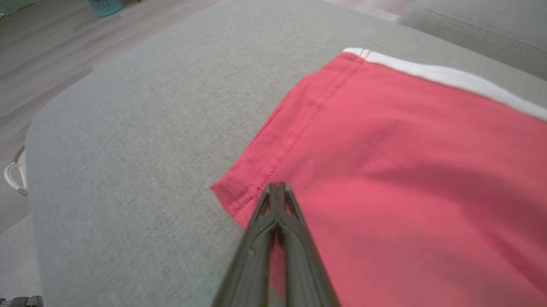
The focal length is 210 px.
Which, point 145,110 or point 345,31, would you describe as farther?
point 345,31

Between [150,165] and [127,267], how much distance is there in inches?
3.13

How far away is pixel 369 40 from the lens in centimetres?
26.0

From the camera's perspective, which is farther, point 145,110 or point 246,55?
point 246,55

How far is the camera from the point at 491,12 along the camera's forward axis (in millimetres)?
329

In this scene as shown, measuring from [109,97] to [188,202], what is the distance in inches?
7.58

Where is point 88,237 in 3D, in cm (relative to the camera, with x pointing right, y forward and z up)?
(-14.7, 16.3, -6.7)

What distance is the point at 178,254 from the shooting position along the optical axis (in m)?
0.142

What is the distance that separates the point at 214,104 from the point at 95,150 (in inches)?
5.00

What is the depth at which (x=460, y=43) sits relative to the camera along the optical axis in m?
0.335

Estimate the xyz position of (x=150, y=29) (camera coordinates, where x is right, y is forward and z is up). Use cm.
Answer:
(-72.8, 122.4, 73.0)

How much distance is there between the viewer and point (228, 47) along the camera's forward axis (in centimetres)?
27.4

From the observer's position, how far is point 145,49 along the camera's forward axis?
31.1 cm

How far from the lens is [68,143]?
0.729 ft

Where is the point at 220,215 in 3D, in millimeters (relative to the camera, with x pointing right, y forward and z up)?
(-38, 151, -44)

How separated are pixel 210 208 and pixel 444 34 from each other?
45.1 centimetres

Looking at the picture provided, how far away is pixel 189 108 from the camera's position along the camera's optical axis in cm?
21.5

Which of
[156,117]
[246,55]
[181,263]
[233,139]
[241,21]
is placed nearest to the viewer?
[181,263]

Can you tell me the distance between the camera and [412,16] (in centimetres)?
38.2

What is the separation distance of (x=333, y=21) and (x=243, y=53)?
0.137m

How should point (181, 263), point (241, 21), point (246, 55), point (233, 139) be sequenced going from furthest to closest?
point (241, 21) > point (246, 55) > point (233, 139) > point (181, 263)

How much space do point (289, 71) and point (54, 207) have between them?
26.1cm

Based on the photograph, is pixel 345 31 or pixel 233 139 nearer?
pixel 233 139
